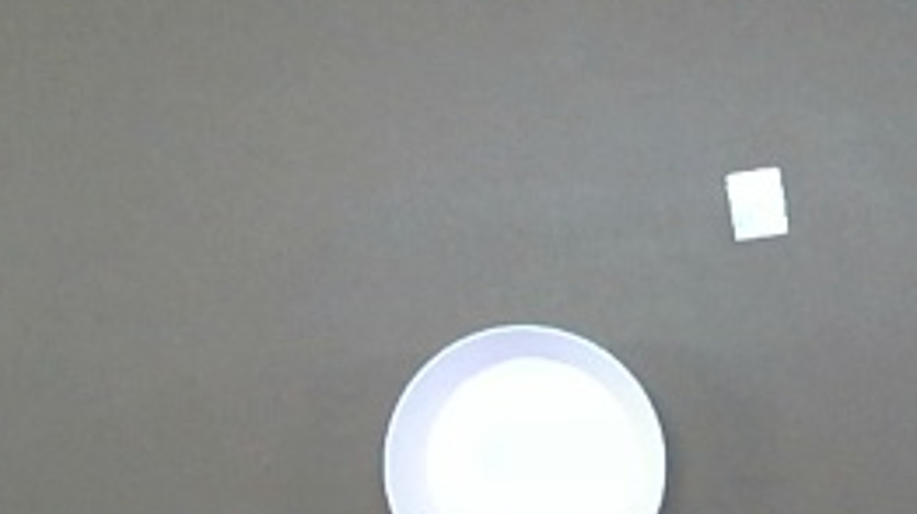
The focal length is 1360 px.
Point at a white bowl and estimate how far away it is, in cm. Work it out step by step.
Location: (523, 463)
Edges: (386, 466), (663, 466)
Span in pixels = 663 − 386 = 277 px
Actual span ≈ 12.1 cm
Distance from the camera = focal length × actual span / span in pixels = 1360 × 12.1 / 277 = 59.4 cm
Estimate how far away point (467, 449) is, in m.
0.614
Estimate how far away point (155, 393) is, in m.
0.621
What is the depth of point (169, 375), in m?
0.621
